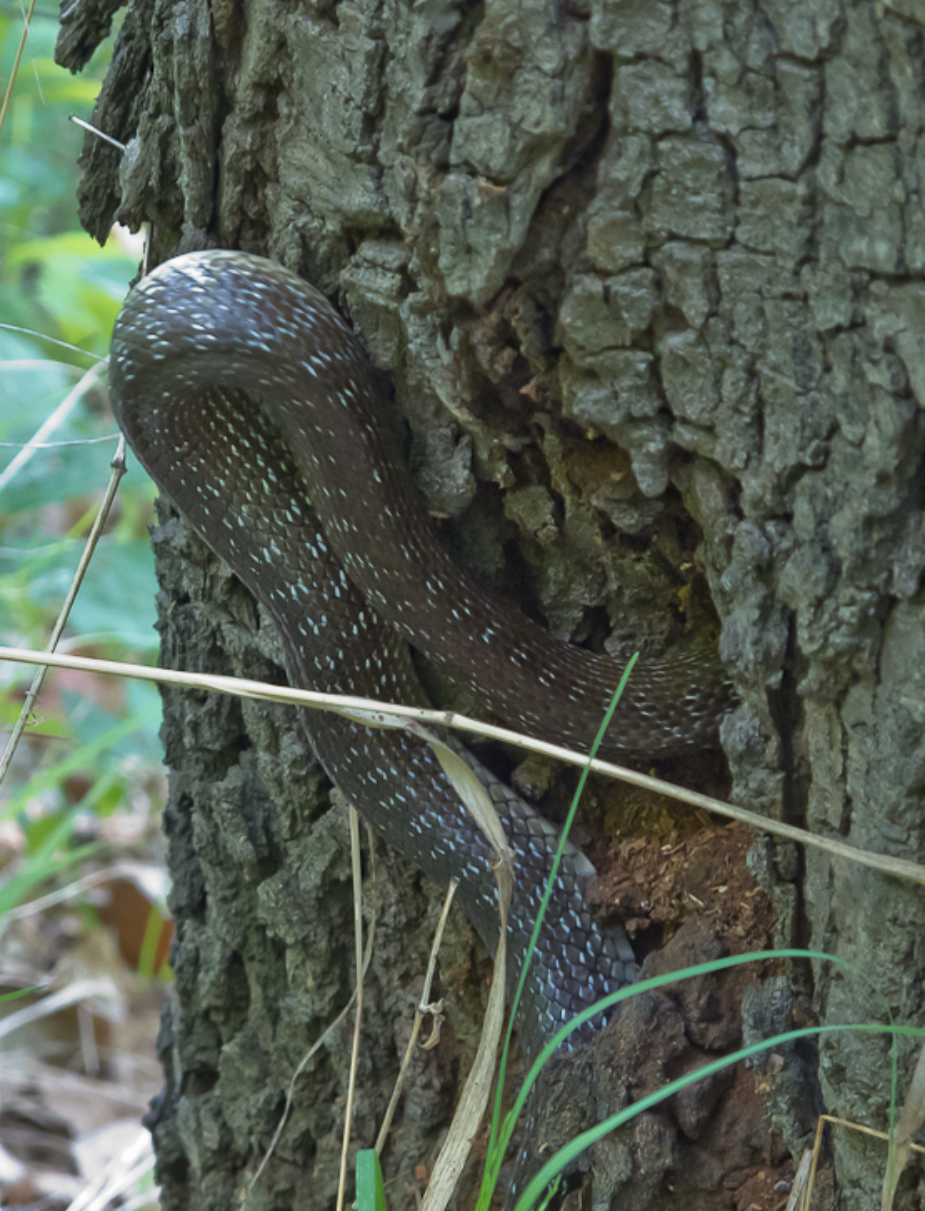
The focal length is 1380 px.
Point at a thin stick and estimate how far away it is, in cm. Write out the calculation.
Location: (419, 1020)
Edge pixels: (379, 1153), (455, 880)
Size in pixels = sqrt((455 - 379)^2 + (1153 - 880)^2) = 283 px
Physical size ≈ 9.0 cm
Distance = focal length * physical size / size in pixels = 1380 * 9.0 / 283 = 43.9 cm
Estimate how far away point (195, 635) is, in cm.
50.8
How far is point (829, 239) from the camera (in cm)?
34.9
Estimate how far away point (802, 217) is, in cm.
35.0
